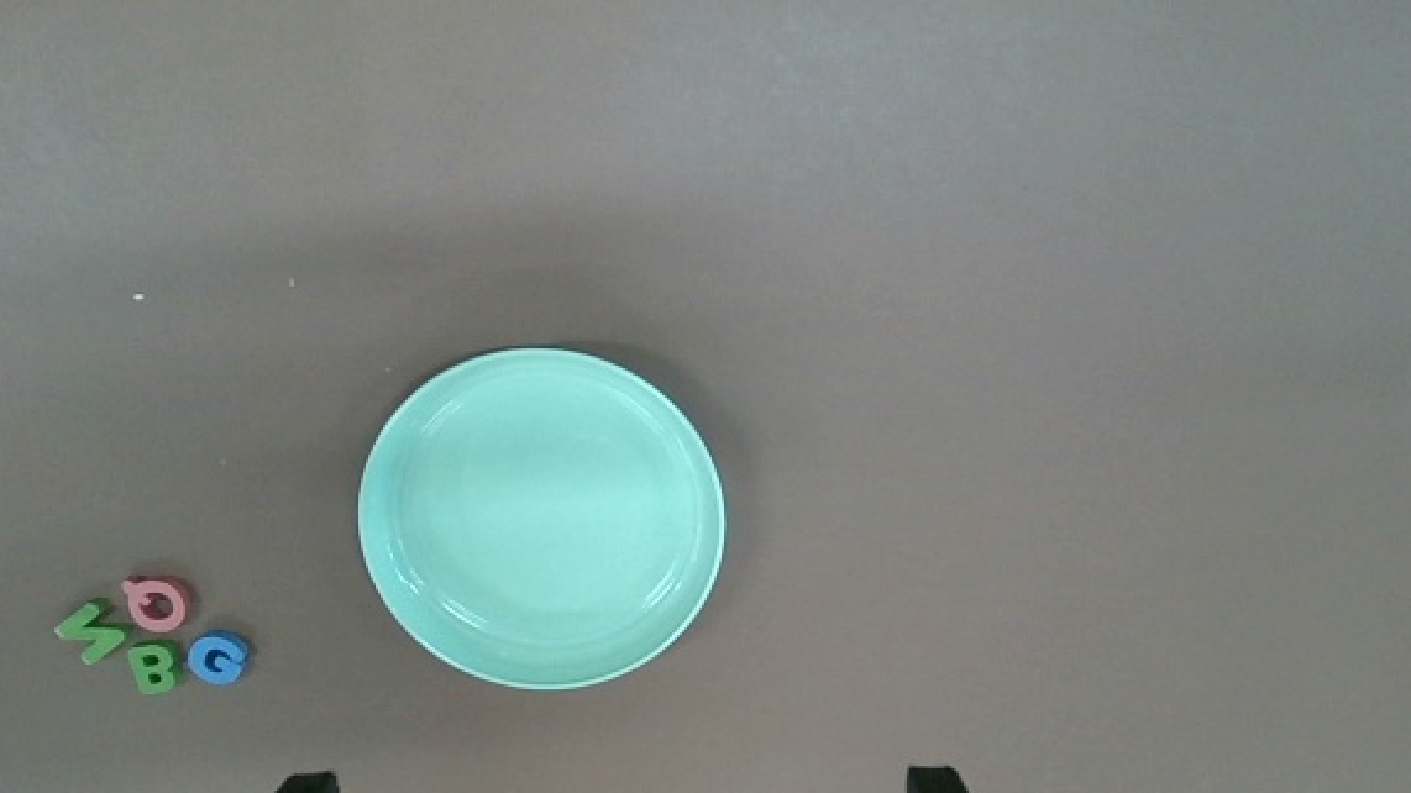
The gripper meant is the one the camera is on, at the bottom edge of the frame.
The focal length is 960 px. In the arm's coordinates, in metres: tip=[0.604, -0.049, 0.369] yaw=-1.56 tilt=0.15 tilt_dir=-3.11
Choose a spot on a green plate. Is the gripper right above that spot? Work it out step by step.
Green plate: pixel (542, 507)
Going straight down, the gripper lands at: (658, 366)
Gap right in the image: about -0.067 m
Gap up in the image: about -0.079 m
Image right, in the arm's axes = (cos(yaw), sin(yaw)) = (cos(-1.56), sin(-1.56)) = (0.011, -1.000)
Image up, in the arm's axes = (-sin(yaw), cos(yaw)) = (1.000, 0.011)
Move = gap right * image right + gap up * image up = -0.067 * (0.011, -1.000) + (-0.079) * (1.000, 0.011) = (-0.080, 0.066) m
New position = tip + move = (0.604, -0.049) + (-0.080, 0.066) = (0.524, 0.017) m
Distance to move = sqrt((-0.080)^2 + 0.066^2) = 0.104 m
Lined up (within 0.02 m)? 0.104 >= 0.02, so no
